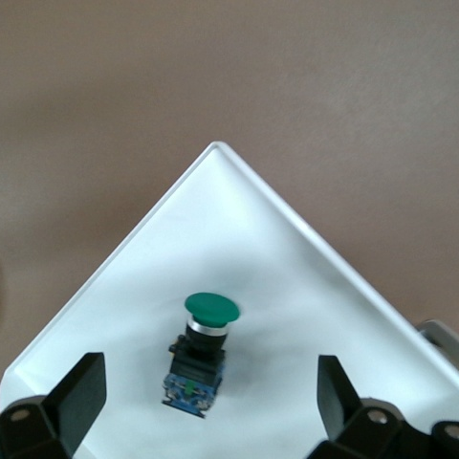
[INFO] the green-capped button at (x=212, y=310) distance along gripper axis: 90 millimetres
[INFO] the green-capped button at (x=212, y=310) left/right from fingers: 7 millimetres left
